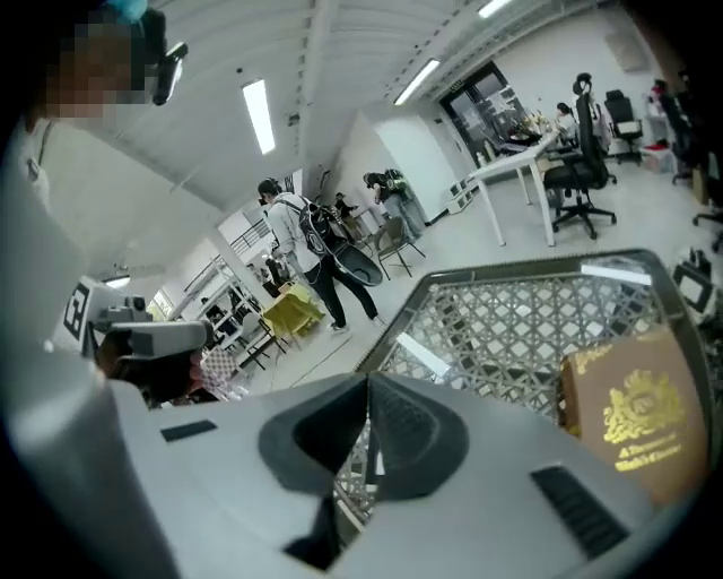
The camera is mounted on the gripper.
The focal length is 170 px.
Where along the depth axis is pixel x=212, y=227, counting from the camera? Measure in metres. 2.602
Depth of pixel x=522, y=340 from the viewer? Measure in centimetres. 21.6
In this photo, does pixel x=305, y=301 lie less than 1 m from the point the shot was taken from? No
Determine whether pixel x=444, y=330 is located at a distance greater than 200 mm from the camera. Yes
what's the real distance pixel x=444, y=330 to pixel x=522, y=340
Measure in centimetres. 15.3
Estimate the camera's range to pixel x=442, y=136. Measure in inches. 123.8
